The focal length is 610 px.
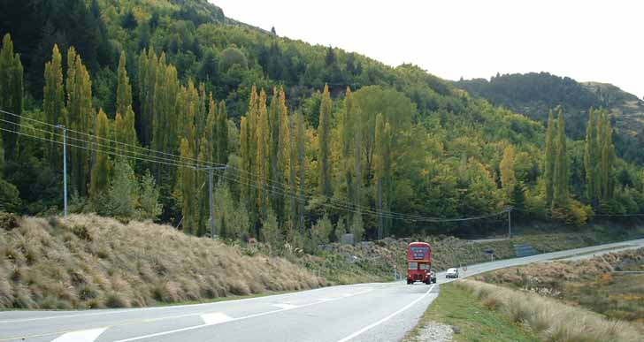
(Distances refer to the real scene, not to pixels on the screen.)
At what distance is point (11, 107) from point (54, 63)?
5.46m

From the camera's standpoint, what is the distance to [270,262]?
34.6 m

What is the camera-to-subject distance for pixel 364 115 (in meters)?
70.3

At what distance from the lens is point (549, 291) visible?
42094mm

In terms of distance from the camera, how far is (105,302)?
17.3m

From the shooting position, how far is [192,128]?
180ft

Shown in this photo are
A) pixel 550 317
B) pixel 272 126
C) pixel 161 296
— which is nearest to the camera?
pixel 550 317

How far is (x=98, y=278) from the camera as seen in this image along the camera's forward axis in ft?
60.5

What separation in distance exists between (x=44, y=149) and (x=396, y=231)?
40077mm

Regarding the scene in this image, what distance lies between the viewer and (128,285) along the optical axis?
19.1 metres

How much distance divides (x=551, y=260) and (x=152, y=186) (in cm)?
4444

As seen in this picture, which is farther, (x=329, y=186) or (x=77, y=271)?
(x=329, y=186)

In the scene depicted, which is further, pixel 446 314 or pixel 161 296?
pixel 161 296

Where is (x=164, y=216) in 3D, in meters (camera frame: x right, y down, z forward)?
(-15.30, 4.40, 59.75)

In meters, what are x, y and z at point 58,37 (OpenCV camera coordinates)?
(-28.99, -14.72, 67.56)

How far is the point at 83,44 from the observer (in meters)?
75.8

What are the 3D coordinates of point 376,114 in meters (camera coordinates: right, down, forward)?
(6.24, -6.50, 70.38)

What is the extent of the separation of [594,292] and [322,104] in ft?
112

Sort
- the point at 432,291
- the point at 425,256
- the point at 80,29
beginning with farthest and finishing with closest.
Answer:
the point at 80,29
the point at 425,256
the point at 432,291

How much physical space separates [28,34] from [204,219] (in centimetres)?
3668

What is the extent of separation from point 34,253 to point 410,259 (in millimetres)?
33590

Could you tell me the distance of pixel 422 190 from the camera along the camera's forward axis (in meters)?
78.6

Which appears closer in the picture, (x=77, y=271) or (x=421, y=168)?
(x=77, y=271)
